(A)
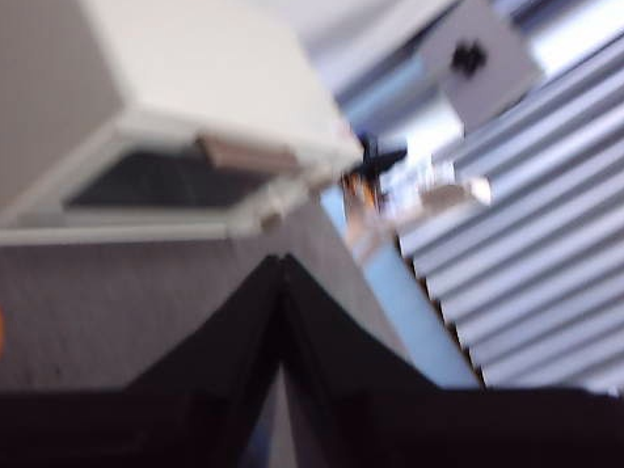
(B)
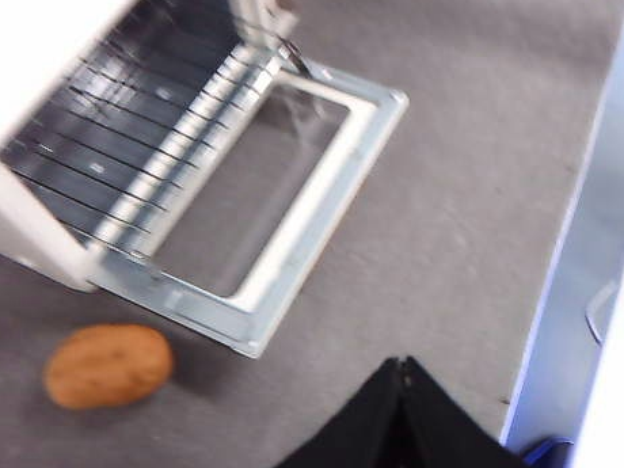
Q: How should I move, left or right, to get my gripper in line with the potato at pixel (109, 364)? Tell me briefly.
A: Left, judging by the image.
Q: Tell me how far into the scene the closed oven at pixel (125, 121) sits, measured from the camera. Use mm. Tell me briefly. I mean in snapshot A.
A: About 372 millimetres.
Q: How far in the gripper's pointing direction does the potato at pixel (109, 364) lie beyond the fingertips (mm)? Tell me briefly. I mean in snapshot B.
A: Approx. 310 millimetres.
